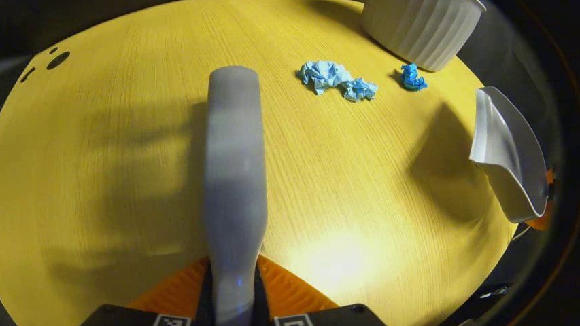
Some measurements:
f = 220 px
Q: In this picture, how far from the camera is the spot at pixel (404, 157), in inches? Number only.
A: 8.2
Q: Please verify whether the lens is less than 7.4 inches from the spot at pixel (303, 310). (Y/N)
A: Y.
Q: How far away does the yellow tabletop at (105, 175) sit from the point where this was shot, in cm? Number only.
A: 13.6
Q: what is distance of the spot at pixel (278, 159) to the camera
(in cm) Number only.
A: 17.6
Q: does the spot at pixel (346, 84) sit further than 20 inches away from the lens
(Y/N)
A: N.
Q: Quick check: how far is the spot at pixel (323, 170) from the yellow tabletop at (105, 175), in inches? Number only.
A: 7.5
